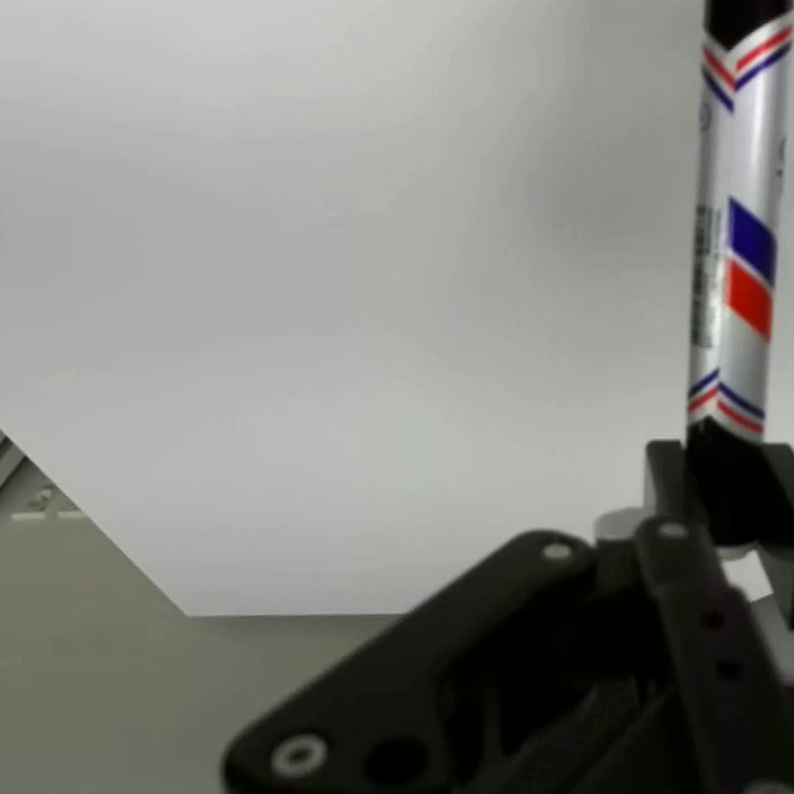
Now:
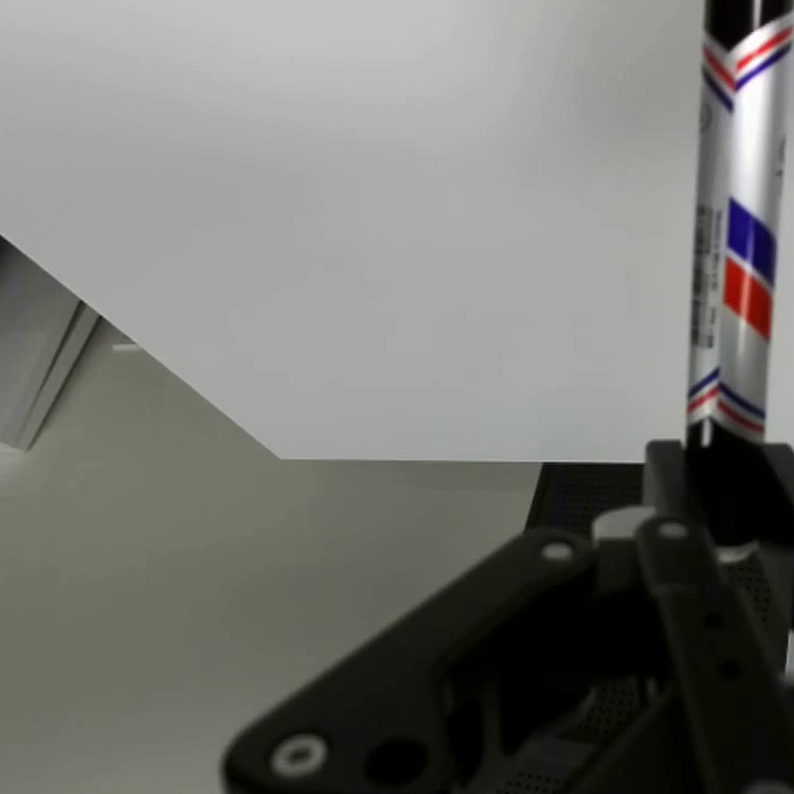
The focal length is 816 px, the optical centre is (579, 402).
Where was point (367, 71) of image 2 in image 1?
[340, 174]
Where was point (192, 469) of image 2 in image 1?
[83, 645]
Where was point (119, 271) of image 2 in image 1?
[45, 388]
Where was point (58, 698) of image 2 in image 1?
out of view
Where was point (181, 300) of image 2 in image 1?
[108, 422]
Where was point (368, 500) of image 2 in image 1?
[280, 679]
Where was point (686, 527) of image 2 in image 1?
on the gripper
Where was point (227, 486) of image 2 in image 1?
[120, 663]
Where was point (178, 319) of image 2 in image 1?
[100, 445]
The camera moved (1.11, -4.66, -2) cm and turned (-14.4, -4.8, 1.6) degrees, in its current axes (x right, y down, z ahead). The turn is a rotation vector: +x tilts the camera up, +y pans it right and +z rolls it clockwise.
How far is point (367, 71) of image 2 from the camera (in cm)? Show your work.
Same point in image 1: (340, 174)
Lens distortion: small
Corrected for the turn = (340, 174) rotated by (14.4, 4.8, -1.6) degrees = (381, -54)
Disparity in y = -54 - 71 = -125 px
Pixels from centre = -54 - 402 = -456 px
Depth = (focal length · move down - pixels from centre · move ahead) / disparity = (816 · (-4.66) - (-456) · (-2)) / (-125) = (-3802.56 - 912) / (-125) = -4714.56 / (-125) = 37.7 cm
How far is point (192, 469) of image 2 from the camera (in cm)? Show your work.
Same point in image 1: (83, 645)
Lens distortion: small
Corrected for the turn = (83, 645) rotated by (14.4, 4.8, -1.6) degrees = (194, 439)
Disparity in y = 439 - 469 = -30 px
Pixels from centre = 439 - 402 = 37 px
Depth = (focal length · move down - pixels from centre · move ahead) / disparity = (816 · (-4.66) - 37 · (-2)) / (-30) = (-3802.56 - (-74)) / (-30) = -3728.56 / (-30) = 124.3 cm
